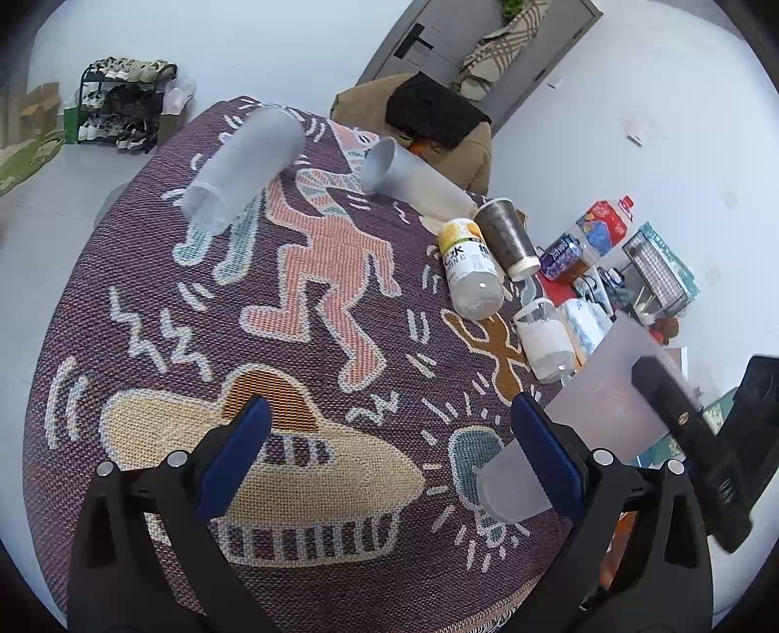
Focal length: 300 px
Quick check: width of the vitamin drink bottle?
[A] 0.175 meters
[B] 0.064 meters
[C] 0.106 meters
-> B
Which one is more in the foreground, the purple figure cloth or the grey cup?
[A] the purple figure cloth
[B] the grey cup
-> A
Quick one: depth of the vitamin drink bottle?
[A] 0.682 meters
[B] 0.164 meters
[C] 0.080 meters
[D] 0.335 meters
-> D
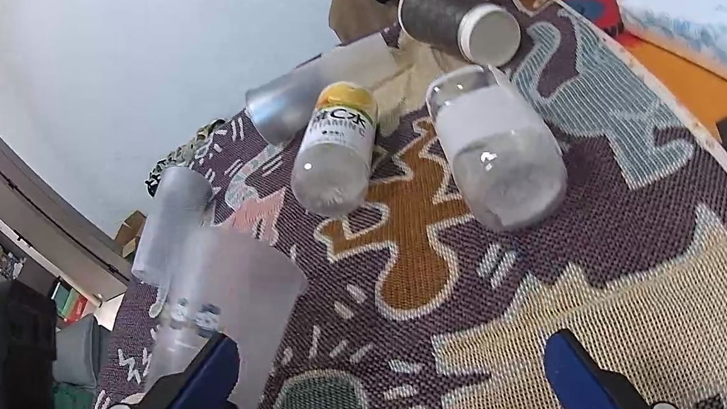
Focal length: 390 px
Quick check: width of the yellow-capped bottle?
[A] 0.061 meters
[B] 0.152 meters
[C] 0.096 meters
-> A
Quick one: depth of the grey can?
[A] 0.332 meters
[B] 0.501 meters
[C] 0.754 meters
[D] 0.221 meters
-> A
